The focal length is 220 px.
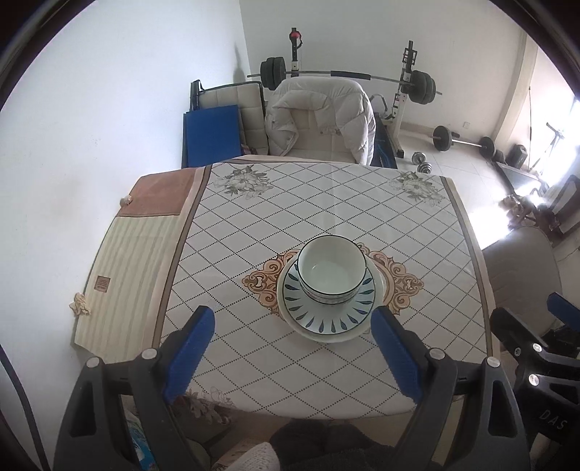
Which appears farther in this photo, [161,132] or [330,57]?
[330,57]

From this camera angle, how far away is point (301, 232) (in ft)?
1.802

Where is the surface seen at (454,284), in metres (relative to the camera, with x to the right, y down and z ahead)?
(0.409, 0.097, 0.444)

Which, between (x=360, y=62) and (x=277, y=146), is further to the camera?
(x=360, y=62)

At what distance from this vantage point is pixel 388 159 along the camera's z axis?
156.4 centimetres

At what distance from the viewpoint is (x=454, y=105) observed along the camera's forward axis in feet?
5.308

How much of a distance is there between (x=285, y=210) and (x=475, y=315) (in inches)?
22.86

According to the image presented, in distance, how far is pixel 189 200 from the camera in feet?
2.092

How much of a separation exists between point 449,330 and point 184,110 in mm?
1445

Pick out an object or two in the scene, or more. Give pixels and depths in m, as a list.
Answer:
- white padded jacket [319, 120]: 1.032 m
- larger cream plate [328, 335]: 0.377 m
- table [254, 232]: 0.560 m

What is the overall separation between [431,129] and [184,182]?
266.2cm

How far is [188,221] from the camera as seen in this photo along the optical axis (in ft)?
1.951

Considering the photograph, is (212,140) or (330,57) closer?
(212,140)

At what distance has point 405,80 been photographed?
4.464ft

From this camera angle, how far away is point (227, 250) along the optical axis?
0.537 metres

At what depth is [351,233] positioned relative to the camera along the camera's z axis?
1.766 feet

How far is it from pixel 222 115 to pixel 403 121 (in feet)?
6.720

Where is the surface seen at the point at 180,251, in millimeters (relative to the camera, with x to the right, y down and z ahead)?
(-300, 13, 545)
